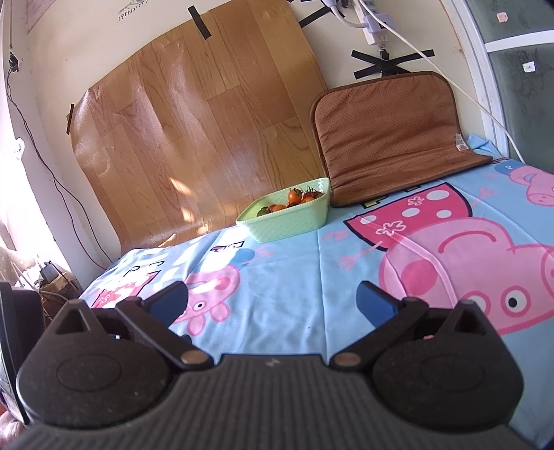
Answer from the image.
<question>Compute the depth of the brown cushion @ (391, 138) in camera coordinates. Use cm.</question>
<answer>53.4 cm</answer>
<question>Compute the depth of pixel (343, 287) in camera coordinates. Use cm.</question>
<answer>26.8 cm</answer>
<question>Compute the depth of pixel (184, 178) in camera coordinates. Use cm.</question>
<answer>65.9 cm</answer>
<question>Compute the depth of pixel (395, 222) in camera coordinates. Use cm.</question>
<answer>34.2 cm</answer>
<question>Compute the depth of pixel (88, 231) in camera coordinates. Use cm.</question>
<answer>77.4 cm</answer>
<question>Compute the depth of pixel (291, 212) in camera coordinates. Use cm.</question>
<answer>41.6 cm</answer>
